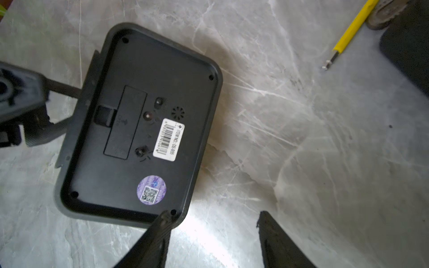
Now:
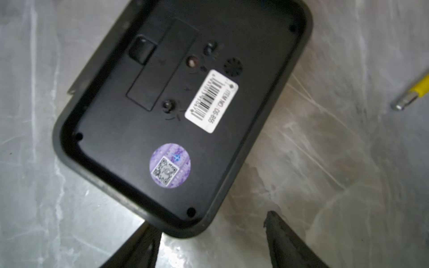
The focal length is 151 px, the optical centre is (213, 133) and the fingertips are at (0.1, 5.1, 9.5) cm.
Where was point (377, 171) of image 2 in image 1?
[322, 124]
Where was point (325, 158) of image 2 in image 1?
[275, 127]
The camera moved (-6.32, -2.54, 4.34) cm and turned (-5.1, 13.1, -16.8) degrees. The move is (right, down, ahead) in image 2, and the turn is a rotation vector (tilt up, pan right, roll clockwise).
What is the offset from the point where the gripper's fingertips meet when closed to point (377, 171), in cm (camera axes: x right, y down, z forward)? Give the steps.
In image 1: (322, 124)
Lens distortion: small
Without the rotation = (322, 124) rotated by (5.1, -13.1, 16.8) degrees = (277, 136)
Disparity in x = 277 - 377 = -100 px
Pixels from centre = 277 - 213 = 64 px
Depth = (focal length · move right - pixels from centre · move ahead) / disparity = (151 · (-6.32) - 64 · 4.34) / (-100) = (-954.32 - 277.76) / (-100) = -1232.08 / (-100) = 12.3 cm
Right of the camera ≈ 13.4 cm
Down from the camera ≈ 2.9 cm
Offset = (right, down, depth) - fingertips = (13.4, 2.9, 12.3) - (0.1, 5.1, 9.5) = (13.3, -2.2, 2.8) cm
Between the fingers? no
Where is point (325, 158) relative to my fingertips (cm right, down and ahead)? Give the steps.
In image 1: (275, 127)
Lens distortion: small
Without the rotation = (275, 127) rotated by (5.1, -13.1, 16.8) degrees = (239, 127)
Disparity in x = 239 - 325 = -86 px
Pixels from centre = 239 - 213 = 26 px
Depth = (focal length · move right - pixels from centre · move ahead) / disparity = (151 · (-6.32) - 26 · 4.34) / (-86) = (-954.32 - 112.84) / (-86) = -1067.16 / (-86) = 12.4 cm
Right of the camera ≈ 9.2 cm
Down from the camera ≈ 1.9 cm
Offset = (right, down, depth) - fingertips = (9.2, 1.9, 12.4) - (0.1, 5.1, 9.5) = (9.1, -3.2, 2.9) cm
Between the fingers? no
